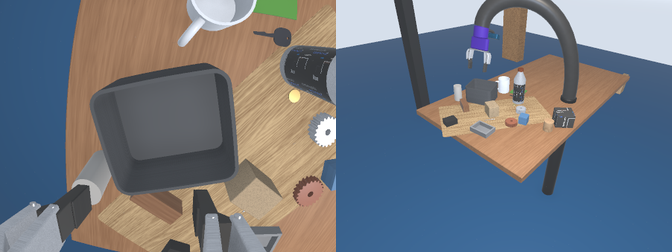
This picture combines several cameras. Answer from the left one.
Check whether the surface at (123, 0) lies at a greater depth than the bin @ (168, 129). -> No
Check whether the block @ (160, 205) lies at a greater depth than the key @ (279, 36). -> Yes
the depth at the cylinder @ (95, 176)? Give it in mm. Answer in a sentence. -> The estimated depth of the cylinder @ (95, 176) from the camera is 277 mm.
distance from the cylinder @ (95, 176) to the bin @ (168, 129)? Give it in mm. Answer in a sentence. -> The direct distance between the cylinder @ (95, 176) and the bin @ (168, 129) works out to 121 mm.
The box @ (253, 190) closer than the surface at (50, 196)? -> Yes
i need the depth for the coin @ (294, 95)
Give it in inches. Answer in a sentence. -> Seen from the camera, the coin @ (294, 95) lies at a depth of 11.7 in.
